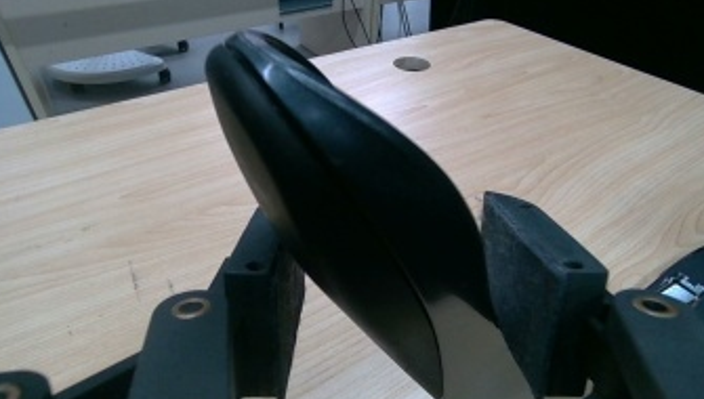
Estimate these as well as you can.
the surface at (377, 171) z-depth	6.5 centimeters
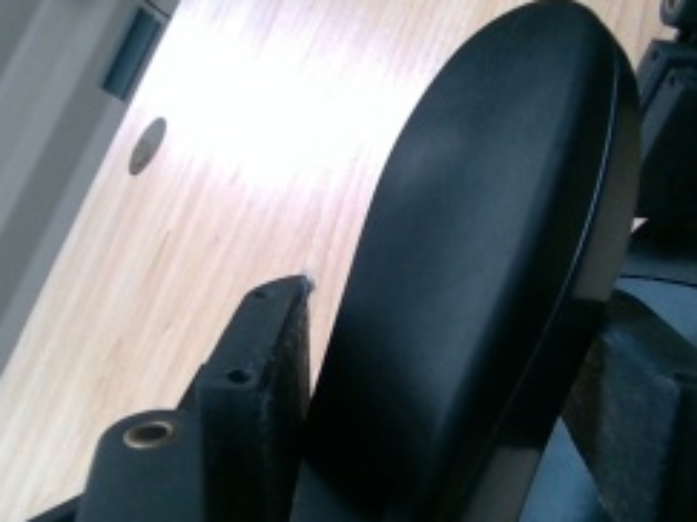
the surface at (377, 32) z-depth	31.4 centimeters
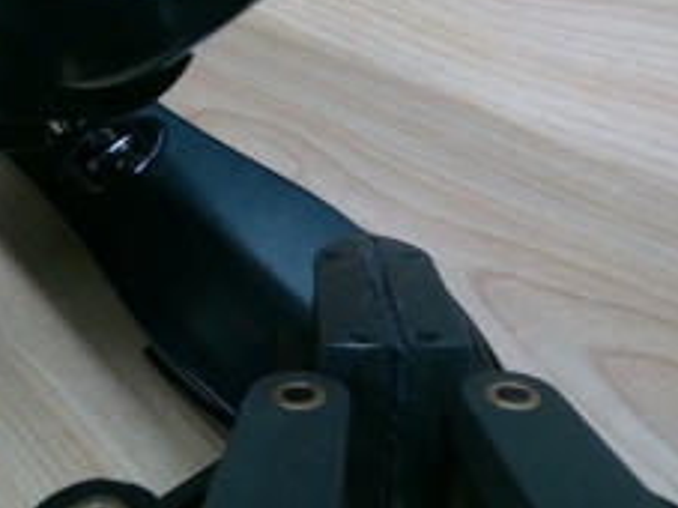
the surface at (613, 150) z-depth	15.6 centimeters
